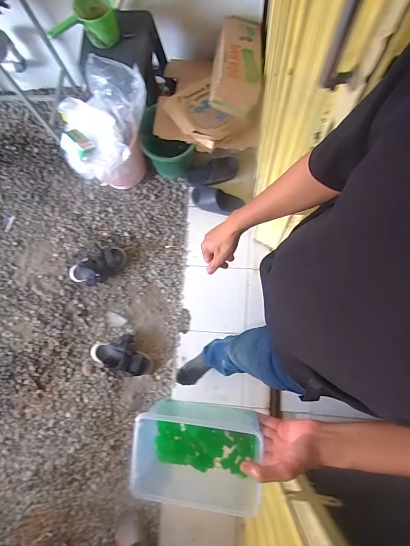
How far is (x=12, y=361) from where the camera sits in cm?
143.1

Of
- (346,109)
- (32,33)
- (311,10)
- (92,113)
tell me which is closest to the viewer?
(311,10)

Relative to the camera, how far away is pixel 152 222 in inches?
61.07

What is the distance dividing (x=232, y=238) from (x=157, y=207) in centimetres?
99.4

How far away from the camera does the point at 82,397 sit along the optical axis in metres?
1.38

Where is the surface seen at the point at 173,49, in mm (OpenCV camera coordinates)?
(-146, -1030, 1487)

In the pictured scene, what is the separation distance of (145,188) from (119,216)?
18.6cm

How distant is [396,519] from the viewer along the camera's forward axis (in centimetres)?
129.0

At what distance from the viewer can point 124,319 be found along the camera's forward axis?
1452mm

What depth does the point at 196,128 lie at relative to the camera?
1300mm

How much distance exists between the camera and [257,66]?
1.33 meters

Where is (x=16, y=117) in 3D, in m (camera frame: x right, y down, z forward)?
(-0.993, -0.820, 1.702)

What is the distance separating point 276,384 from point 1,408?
1.25 m

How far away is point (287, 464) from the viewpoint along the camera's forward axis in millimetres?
455

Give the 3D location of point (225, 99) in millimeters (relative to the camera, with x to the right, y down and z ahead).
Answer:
(74, -631, 1176)

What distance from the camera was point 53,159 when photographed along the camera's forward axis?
1.64 meters

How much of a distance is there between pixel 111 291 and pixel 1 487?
89.2cm

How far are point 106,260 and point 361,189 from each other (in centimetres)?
126.0

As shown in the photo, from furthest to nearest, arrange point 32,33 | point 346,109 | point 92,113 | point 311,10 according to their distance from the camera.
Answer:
point 32,33 > point 92,113 > point 346,109 > point 311,10

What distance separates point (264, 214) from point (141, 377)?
3.383 ft

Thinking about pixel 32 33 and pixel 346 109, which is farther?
pixel 32 33

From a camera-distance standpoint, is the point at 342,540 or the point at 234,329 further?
the point at 234,329
